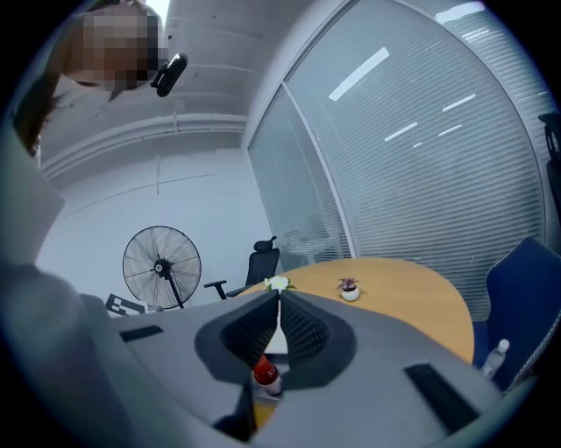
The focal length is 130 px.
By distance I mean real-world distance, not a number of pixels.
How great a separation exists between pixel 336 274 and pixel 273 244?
4.065 feet

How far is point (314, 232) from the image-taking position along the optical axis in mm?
1126

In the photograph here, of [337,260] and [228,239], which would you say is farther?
[228,239]

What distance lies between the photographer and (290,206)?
131.2 cm

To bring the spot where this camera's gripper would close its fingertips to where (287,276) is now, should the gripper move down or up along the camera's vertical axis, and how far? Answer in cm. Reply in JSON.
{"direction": "down", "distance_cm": 29.8}

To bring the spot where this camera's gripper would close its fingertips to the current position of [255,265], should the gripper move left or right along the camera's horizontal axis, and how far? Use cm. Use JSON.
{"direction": "left", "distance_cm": 31.2}

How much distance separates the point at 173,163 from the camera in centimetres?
149.4

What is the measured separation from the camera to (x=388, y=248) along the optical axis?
0.63 meters

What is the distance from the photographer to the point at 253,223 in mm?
1822

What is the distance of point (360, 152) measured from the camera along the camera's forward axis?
0.63 meters

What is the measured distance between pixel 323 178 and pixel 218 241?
1.43 m

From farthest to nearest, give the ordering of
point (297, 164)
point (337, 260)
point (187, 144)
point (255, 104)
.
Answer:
point (187, 144), point (255, 104), point (297, 164), point (337, 260)

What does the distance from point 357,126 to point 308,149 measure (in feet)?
1.34

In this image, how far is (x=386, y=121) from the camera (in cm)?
45.3

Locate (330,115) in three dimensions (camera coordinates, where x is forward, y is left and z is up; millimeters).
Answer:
(693, -312, 730)

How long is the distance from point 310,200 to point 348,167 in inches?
16.31

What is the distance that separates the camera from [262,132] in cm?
138.3

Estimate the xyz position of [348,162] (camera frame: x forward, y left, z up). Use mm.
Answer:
(710, -400, 390)

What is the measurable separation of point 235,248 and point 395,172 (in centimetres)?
174.6

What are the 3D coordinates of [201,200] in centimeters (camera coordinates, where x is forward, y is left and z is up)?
(159.1, 109.8, 34.0)

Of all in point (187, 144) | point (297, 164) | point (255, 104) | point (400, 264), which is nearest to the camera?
point (400, 264)

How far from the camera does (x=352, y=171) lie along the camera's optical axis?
70.4 centimetres

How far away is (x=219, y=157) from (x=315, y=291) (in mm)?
2191

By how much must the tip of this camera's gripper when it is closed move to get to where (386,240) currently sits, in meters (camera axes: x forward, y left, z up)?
(0.527, -0.592, -0.027)

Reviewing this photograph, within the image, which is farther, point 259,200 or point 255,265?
point 259,200

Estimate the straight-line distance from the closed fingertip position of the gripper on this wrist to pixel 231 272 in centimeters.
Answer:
171.7

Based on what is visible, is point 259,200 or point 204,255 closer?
point 204,255
